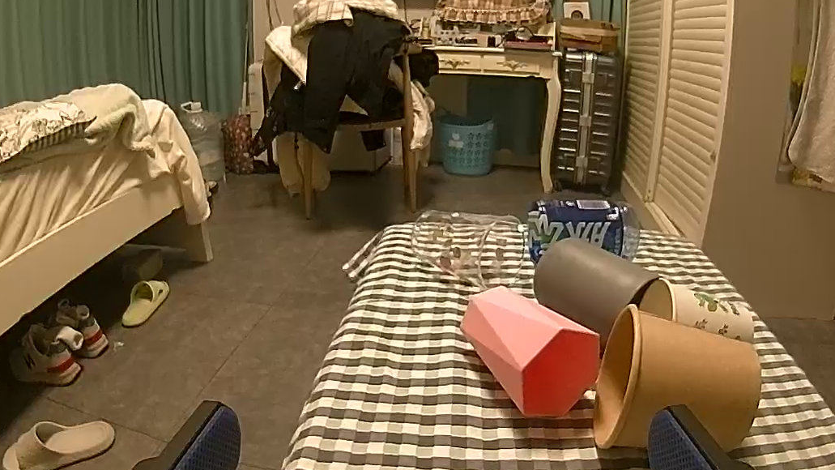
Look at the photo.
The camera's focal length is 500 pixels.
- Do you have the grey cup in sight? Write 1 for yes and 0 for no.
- 1
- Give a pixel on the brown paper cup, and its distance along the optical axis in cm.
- (x=684, y=378), 24.9 cm
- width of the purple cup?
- I don't see the purple cup anywhere in the frame.
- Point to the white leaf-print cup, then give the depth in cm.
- (x=708, y=310), 32.9 cm
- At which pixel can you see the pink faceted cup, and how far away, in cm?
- (x=530, y=350), 29.8 cm
